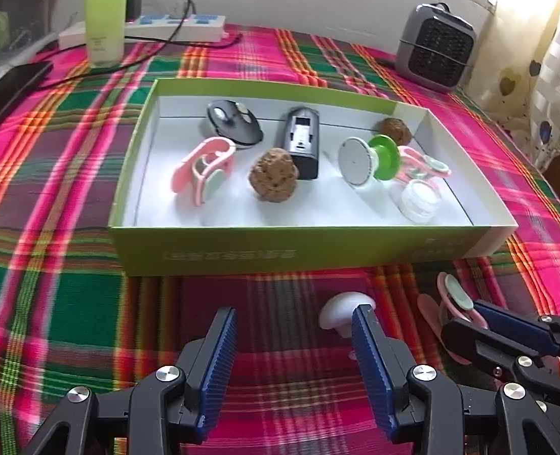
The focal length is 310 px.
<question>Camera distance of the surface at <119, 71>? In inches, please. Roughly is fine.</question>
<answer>around 11 inches</answer>
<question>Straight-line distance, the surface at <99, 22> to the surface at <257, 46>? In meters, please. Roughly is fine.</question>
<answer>around 0.22 meters</answer>
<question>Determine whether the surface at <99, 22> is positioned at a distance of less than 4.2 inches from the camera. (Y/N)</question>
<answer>N</answer>
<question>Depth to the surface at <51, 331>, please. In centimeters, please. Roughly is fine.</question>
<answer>around 11 centimeters</answer>
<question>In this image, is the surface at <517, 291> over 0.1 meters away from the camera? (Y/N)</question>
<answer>Y</answer>
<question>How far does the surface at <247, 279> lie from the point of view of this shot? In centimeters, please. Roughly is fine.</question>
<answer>around 15 centimeters</answer>
